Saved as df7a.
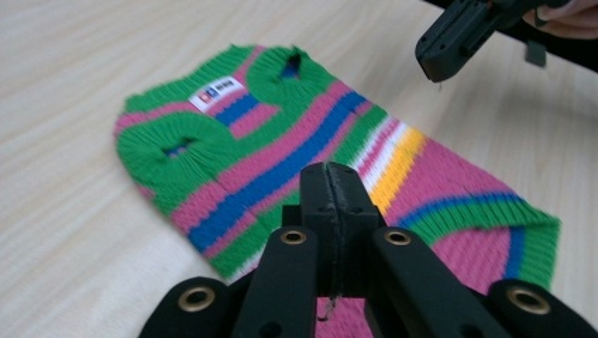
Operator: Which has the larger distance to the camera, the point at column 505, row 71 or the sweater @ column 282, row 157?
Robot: point at column 505, row 71
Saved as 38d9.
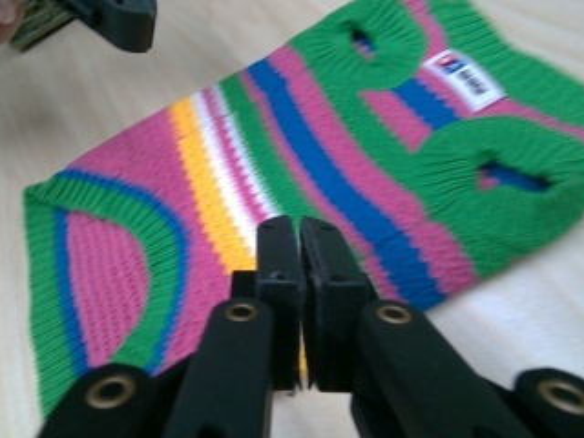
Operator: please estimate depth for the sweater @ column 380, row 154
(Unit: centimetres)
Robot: 18.2
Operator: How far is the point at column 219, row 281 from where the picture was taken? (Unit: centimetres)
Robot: 16.9
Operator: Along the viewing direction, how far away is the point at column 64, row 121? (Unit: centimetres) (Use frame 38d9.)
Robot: 25.4
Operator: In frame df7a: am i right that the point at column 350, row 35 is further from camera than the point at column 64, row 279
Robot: yes
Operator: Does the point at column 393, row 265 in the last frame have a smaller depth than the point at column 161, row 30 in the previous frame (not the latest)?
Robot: yes
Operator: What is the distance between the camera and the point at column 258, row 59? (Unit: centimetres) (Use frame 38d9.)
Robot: 23.8
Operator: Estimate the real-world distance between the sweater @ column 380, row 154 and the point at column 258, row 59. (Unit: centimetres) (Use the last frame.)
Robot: 10.6
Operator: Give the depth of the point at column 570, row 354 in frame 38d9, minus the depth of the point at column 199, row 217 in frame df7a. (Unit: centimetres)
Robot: -2.3
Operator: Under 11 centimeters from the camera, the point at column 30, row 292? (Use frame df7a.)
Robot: no
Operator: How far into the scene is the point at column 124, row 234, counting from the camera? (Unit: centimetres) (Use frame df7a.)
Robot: 15.8
